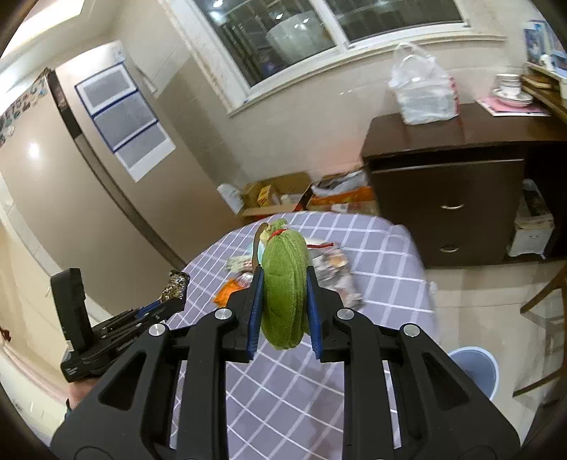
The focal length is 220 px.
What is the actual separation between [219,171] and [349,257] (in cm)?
161.4

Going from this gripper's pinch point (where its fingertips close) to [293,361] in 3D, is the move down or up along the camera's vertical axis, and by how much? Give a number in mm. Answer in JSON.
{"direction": "down", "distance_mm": 134}

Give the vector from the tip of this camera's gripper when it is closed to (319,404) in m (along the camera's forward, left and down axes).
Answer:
(0.035, -0.035, 0.158)

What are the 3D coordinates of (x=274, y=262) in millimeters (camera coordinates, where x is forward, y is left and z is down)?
(115, 5, 23)

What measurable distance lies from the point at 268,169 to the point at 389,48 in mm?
1081

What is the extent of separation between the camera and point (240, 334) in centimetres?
7.0

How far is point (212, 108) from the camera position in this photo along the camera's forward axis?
1.282 meters

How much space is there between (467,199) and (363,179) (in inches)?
19.48

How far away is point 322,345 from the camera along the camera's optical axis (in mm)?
65

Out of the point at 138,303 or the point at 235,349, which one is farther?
the point at 138,303

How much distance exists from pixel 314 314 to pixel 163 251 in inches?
41.59

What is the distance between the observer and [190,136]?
156.1 centimetres

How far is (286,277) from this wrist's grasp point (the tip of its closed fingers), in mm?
23

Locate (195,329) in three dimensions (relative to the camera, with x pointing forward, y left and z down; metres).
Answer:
(0.068, 0.033, 0.041)

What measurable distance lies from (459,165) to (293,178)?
41.12 inches

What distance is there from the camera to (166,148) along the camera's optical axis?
96.1cm

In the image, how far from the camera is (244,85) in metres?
1.209

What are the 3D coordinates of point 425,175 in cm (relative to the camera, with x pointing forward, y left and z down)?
(56.1, -43.1, -13.2)

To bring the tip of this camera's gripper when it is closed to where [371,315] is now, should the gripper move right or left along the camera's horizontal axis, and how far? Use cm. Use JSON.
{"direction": "right", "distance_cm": 9.9}

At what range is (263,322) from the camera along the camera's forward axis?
10.8 centimetres

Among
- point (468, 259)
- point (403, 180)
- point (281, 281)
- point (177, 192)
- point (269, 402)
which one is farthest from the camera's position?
point (177, 192)

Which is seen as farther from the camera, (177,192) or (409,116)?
(177,192)

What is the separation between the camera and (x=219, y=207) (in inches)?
48.27

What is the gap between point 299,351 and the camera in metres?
0.228

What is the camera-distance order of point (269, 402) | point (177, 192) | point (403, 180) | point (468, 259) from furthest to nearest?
point (177, 192), point (468, 259), point (403, 180), point (269, 402)

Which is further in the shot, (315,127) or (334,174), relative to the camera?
(334,174)

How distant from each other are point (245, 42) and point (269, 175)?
0.943m
